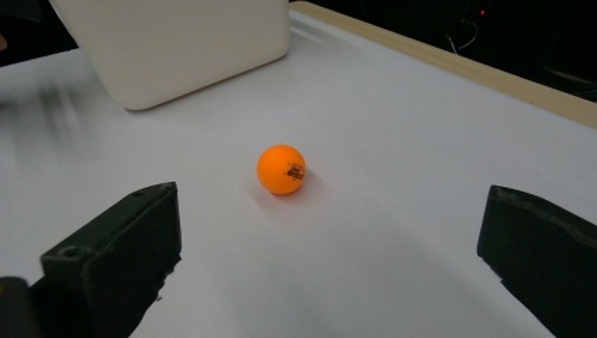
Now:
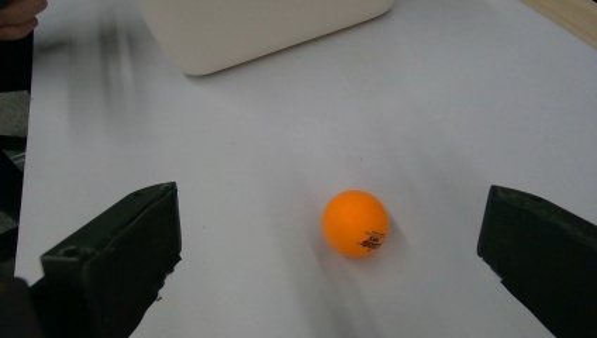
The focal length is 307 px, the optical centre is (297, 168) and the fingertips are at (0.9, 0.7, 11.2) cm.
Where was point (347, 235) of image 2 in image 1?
[275, 170]
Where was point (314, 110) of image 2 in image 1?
[240, 118]
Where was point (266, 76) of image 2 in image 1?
[199, 104]
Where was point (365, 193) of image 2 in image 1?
[284, 145]
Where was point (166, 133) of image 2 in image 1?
[116, 151]
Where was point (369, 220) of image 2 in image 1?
[289, 155]
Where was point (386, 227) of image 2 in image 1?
[304, 166]
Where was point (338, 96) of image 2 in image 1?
[257, 107]
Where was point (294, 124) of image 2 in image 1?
[226, 128]
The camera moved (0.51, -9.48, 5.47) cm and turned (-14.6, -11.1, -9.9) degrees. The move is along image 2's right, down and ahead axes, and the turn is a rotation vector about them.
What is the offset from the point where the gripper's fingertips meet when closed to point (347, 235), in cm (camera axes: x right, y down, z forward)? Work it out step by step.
Match in image 1: (275, 170)
Lens distortion: small
Corrected for the turn = (275, 170) rotated by (14.6, 11.1, 9.9) degrees = (342, 91)
Parallax in y = 91 - 235 = -144 px
Pixels from centre = 91 - 168 = -77 px
Depth = (focal length * move down - pixels from centre * move ahead) / parallax = (307 * (-9.48) - (-77) * 5.47) / (-144) = (-2910.36 - (-421.19)) / (-144) = -2489.17 / (-144) = 17.3 cm
Right of the camera = (x - centre x) * depth / focal length = (347 - 297) * 17.3 / 307 = 2.8 cm
Down from the camera = (y - centre y) * depth / focal length = (235 - 168) * 17.3 / 307 = 3.8 cm
Offset = (right, down, depth) - fingertips = (2.8, 3.8, 17.3) - (0.9, 0.7, 11.2) = (1.9, 3.1, 6.1) cm
Would closing now pinch that exact spot? no
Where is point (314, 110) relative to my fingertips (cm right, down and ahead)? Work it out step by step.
Match in image 1: (240, 118)
Lens distortion: small
Corrected for the turn = (240, 118) rotated by (14.6, 11.1, 9.9) degrees = (315, 29)
Parallax in y = 29 - 110 = -81 px
Pixels from centre = 29 - 168 = -139 px
Depth = (focal length * move down - pixels from centre * move ahead) / parallax = (307 * (-9.48) - (-139) * 5.47) / (-81) = (-2910.36 - (-760.33)) / (-81) = -2150.03 / (-81) = 26.5 cm
Right of the camera = (x - centre x) * depth / focal length = (314 - 297) * 26.5 / 307 = 1.5 cm
Down from the camera = (y - centre y) * depth / focal length = (110 - 168) * 26.5 / 307 = -5.0 cm
Offset = (right, down, depth) - fingertips = (1.5, -5.0, 26.5) - (0.9, 0.7, 11.2) = (0.6, -5.7, 15.3) cm
Would closing now pinch that exact spot? no
